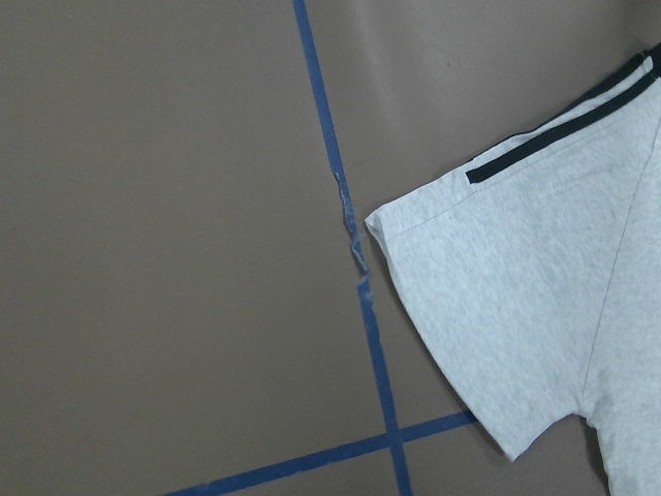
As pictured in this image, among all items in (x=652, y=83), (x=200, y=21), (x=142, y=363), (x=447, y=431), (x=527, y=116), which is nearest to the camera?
(x=142, y=363)

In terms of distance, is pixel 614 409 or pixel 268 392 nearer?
pixel 268 392

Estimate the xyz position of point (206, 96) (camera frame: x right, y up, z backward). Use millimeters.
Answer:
(-98, 121, -376)

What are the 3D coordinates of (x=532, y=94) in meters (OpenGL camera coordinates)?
(0.182, 0.142, -0.435)

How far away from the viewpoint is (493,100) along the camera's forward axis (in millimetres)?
425

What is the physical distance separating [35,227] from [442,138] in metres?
0.319

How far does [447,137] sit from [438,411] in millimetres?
223

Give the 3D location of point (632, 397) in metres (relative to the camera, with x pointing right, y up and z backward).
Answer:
(0.250, -0.122, -0.397)

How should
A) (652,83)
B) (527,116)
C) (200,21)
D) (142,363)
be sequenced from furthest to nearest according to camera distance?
(652,83)
(527,116)
(200,21)
(142,363)

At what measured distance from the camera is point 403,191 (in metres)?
0.392

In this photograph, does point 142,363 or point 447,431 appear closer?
point 142,363

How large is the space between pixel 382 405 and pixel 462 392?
62mm

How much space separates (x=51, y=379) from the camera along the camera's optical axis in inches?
12.49

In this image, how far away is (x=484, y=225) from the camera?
1.302 feet

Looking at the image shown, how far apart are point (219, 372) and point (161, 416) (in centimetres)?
4.7

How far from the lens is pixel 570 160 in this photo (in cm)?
42.7

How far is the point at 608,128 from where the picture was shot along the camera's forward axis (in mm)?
440

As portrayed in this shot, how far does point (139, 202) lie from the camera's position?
35.0cm

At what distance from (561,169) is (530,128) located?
4.6 centimetres

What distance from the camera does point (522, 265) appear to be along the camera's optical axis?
0.398 meters

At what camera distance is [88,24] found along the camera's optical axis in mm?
369

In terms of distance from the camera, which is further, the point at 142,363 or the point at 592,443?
the point at 592,443

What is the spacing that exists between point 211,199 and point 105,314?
0.109 m
